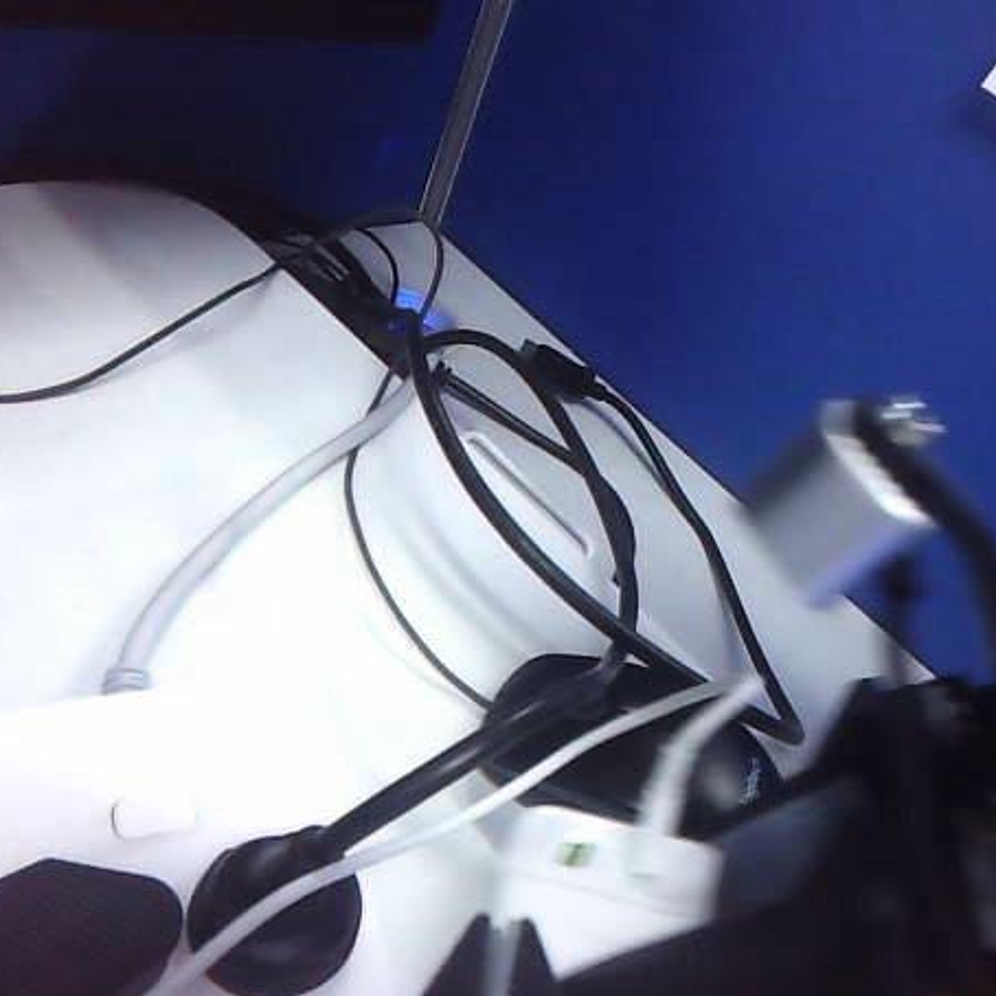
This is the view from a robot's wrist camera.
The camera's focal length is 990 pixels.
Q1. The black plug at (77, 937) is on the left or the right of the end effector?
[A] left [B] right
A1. [A] left

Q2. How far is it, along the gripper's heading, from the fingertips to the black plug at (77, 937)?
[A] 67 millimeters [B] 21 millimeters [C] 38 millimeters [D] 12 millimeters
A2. [A] 67 millimeters

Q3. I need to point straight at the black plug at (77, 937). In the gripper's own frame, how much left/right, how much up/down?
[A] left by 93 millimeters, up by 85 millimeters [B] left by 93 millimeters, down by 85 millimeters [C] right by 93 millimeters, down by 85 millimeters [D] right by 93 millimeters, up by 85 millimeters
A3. [B] left by 93 millimeters, down by 85 millimeters

